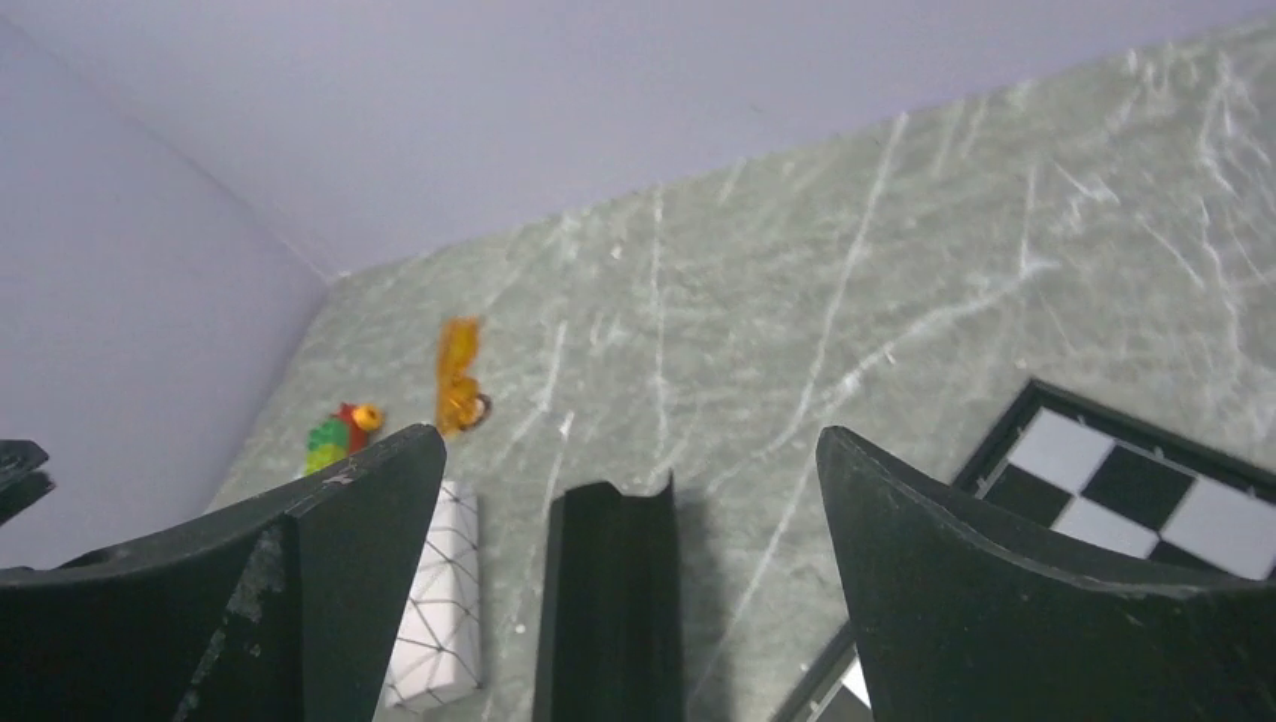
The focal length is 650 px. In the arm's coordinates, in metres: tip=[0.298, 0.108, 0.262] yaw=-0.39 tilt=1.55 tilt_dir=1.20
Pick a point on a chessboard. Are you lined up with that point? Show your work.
Chessboard: at (1075, 465)
Going straight down, the gripper lands at: (886, 682)
Gap right in the image: about 0.117 m
Gap up in the image: about 0.085 m
Image right, in the arm's axes = (cos(yaw), sin(yaw)) = (cos(-0.39), sin(-0.39)) = (0.925, -0.380)
Image up, in the arm's axes = (-sin(yaw), cos(yaw)) = (0.380, 0.925)
Move = gap right * image right + gap up * image up = 0.117 * (0.925, -0.380) + 0.085 * (0.380, 0.925) = (0.141, 0.034) m
Goal = tip + move = (0.298, 0.108) + (0.141, 0.034) = (0.439, 0.142) m
Length of the move = sqrt(0.141^2 + 0.034^2) = 0.145 m
Lined up (within 0.02 m)? 0.145 >= 0.02, so no
